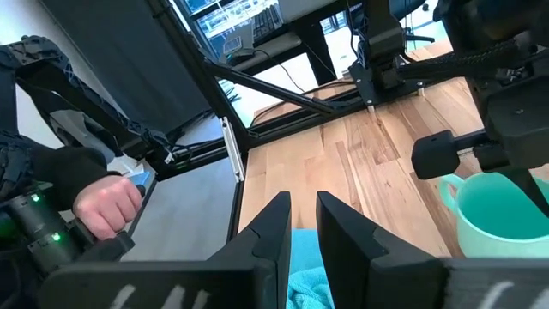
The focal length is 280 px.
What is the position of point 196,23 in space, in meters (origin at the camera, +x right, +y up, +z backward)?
(-1.046, 1.675, -3.513)

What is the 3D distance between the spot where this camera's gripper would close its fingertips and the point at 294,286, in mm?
294

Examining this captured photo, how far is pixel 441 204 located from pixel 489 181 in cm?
13.5

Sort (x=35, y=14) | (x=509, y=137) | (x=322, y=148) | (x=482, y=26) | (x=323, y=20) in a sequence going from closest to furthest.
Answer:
1. (x=509, y=137)
2. (x=482, y=26)
3. (x=322, y=148)
4. (x=323, y=20)
5. (x=35, y=14)

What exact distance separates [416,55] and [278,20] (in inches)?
26.69

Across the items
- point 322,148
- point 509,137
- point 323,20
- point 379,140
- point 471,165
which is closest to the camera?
point 509,137

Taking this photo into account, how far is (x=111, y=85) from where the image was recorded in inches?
116.80

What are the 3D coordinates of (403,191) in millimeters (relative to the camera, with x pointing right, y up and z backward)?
(196, -57, -438)

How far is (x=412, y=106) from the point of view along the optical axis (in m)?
0.582

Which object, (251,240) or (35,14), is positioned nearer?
(251,240)

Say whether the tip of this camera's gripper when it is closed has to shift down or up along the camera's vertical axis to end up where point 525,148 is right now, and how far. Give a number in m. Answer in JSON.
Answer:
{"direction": "up", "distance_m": 0.024}

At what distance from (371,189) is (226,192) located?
1.037ft

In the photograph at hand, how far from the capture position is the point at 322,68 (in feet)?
3.562

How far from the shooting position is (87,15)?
8.503ft

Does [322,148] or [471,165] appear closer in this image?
[471,165]

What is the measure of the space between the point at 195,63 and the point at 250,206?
317 mm

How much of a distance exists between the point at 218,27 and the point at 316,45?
2.903 m

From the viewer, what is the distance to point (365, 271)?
61 mm

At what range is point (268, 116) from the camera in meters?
0.791

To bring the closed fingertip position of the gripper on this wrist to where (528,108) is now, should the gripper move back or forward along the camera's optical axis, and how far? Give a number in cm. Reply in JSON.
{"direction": "forward", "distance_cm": 8.9}

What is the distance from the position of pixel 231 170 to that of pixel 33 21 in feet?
9.756

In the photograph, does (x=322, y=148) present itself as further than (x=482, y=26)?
Yes

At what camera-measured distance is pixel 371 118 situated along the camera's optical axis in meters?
0.607

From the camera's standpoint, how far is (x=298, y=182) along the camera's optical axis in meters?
0.551

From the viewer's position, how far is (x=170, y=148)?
0.784 m

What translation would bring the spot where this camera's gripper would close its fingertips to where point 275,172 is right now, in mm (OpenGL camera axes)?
(-18, -19, -494)

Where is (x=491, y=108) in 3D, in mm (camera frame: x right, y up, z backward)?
(169, 37, -219)
